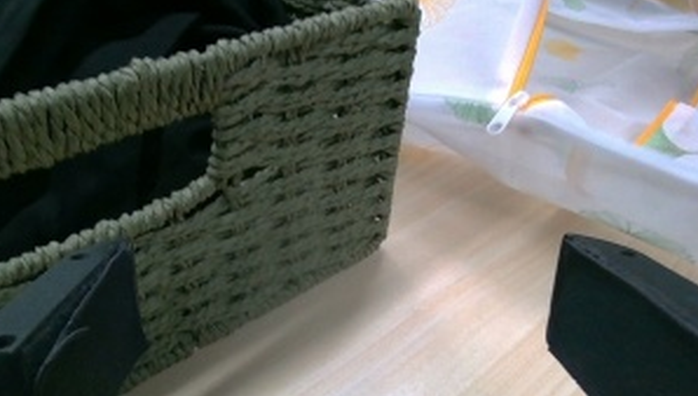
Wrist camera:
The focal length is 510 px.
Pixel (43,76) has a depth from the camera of 19.0 cm.
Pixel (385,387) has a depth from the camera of 20.2 cm.
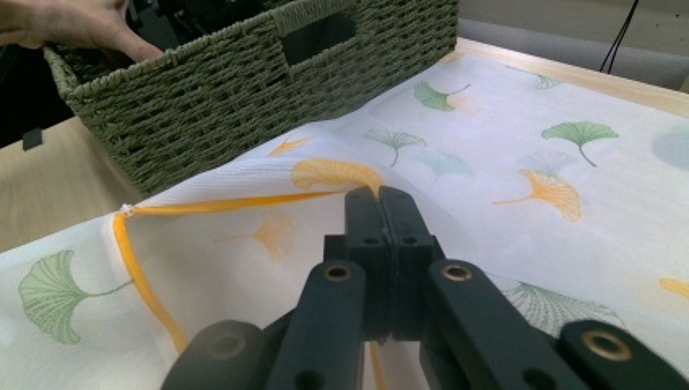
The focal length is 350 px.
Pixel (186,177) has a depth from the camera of 28.8 cm.
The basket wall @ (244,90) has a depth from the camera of 28.3 cm.
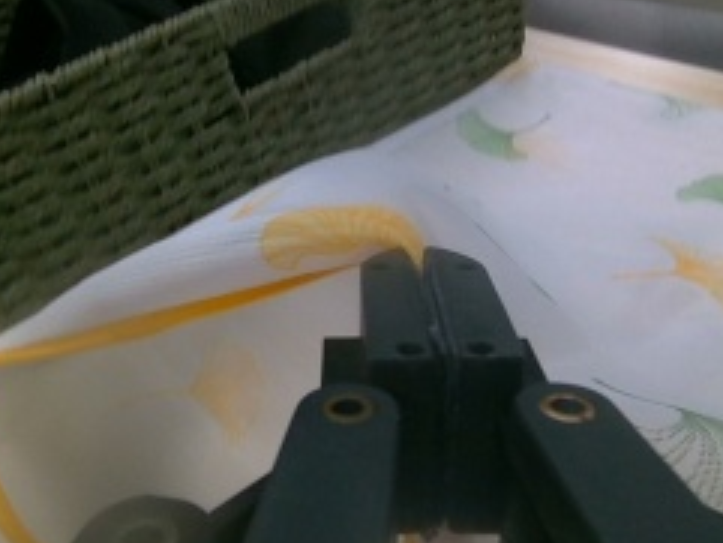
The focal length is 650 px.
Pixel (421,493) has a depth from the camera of 7.9 cm.
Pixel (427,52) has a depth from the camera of 39.5 cm.
